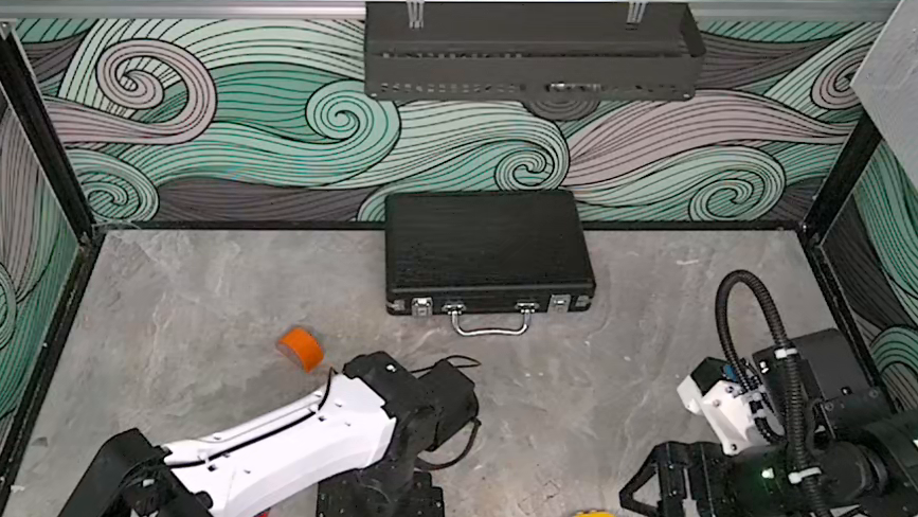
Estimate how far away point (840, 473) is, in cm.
50.6
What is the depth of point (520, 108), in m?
1.137
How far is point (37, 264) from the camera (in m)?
1.142
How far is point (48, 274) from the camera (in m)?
1.173
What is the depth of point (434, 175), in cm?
121.1
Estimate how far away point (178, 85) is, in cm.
109.0
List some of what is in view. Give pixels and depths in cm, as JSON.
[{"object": "black hard case", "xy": [488, 257], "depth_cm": 122.7}]
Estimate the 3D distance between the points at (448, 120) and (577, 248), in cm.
26.9
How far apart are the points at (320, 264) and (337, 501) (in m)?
0.515
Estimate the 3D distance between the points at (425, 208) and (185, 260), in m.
0.382
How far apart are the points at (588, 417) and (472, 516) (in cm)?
21.1
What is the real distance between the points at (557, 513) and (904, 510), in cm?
48.7
